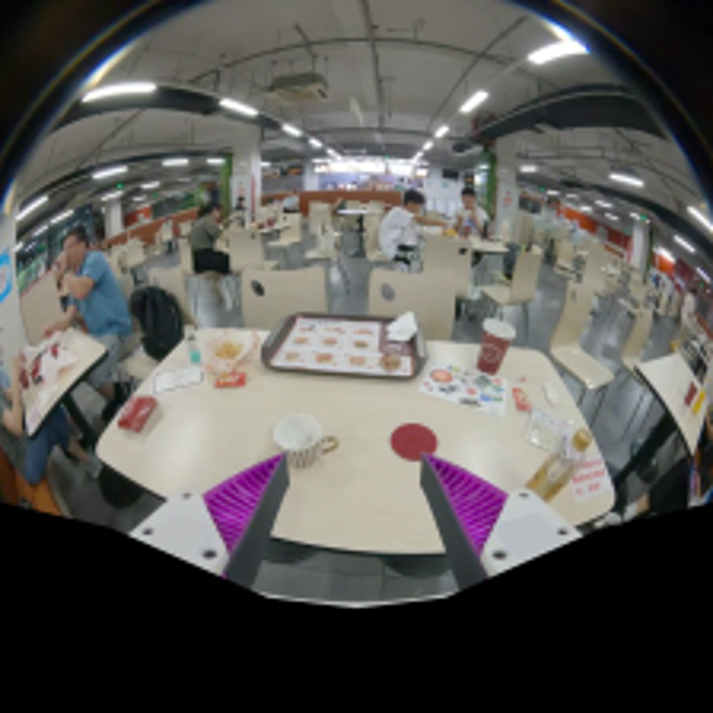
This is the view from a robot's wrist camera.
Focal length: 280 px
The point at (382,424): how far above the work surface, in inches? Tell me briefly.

It's 0.0 inches up.

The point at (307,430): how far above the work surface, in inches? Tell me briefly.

It's 1.4 inches up.

